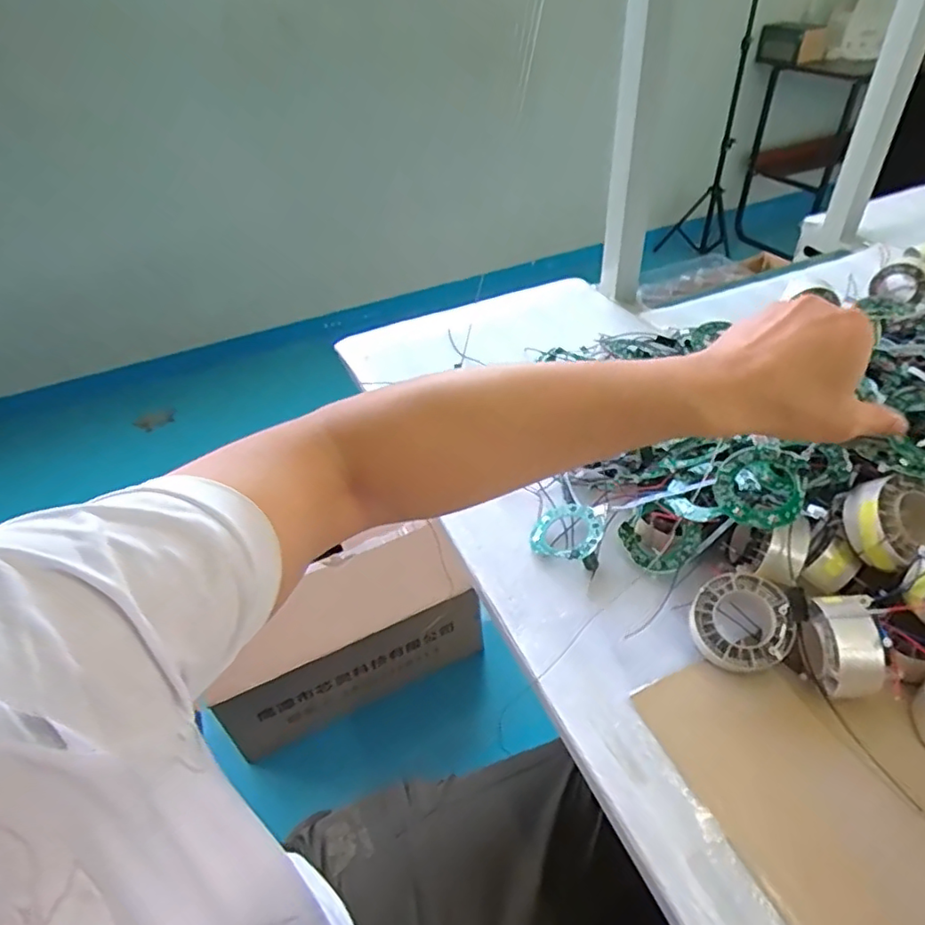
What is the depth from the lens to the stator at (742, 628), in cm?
43.5
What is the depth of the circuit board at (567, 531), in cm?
53.2
